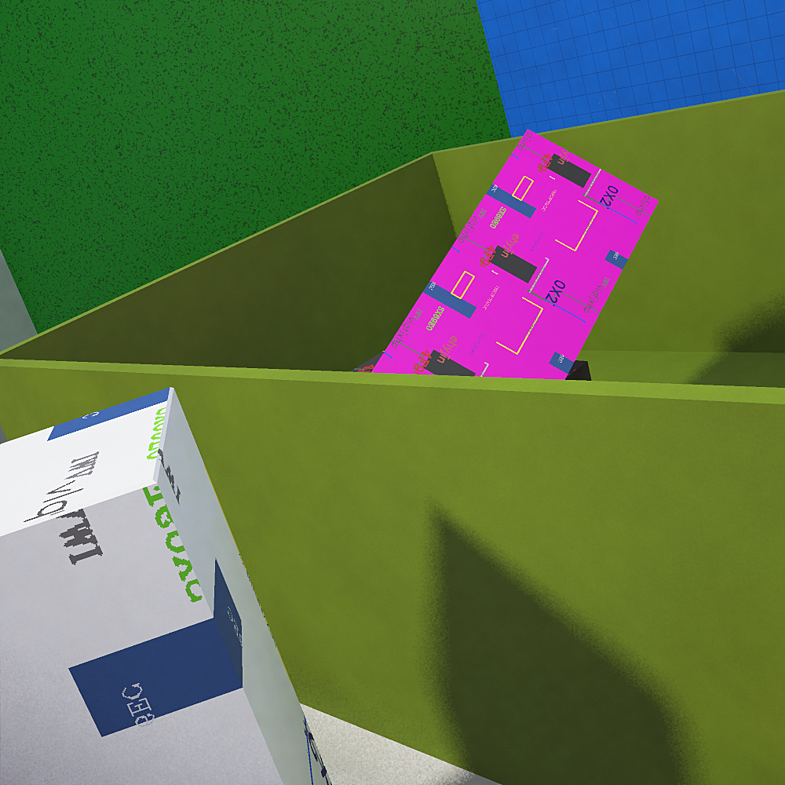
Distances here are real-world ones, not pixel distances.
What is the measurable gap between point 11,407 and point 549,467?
1.191 feet

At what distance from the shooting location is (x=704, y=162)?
65.7 cm

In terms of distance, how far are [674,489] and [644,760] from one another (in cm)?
10.9

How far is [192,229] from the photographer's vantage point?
409.0 centimetres

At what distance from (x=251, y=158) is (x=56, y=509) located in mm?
3824

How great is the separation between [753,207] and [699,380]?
0.115 meters

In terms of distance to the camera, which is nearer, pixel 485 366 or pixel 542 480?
pixel 542 480

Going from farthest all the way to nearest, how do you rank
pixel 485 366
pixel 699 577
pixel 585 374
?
1. pixel 585 374
2. pixel 485 366
3. pixel 699 577

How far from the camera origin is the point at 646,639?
1.002ft

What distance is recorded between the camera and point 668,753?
1.057 feet

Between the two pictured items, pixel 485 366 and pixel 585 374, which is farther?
pixel 585 374

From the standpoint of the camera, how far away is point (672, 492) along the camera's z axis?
0.274 m

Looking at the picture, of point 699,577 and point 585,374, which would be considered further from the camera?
point 585,374

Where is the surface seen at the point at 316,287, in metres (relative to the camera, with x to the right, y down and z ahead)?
(-0.053, -0.074, 0.731)

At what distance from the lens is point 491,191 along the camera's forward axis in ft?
1.617

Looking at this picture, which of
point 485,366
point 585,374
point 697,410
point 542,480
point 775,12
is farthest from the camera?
point 775,12

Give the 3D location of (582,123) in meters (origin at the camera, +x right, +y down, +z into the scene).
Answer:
(0.218, -0.308, 1.188)

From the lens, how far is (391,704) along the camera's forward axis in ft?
1.398

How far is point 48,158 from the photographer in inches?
161.90

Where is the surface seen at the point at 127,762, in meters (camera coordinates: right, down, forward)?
(-0.064, 0.089, 0.249)

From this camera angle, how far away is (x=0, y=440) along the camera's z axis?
162.11 inches

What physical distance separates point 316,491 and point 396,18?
346.4 cm

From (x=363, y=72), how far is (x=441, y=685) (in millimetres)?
3527
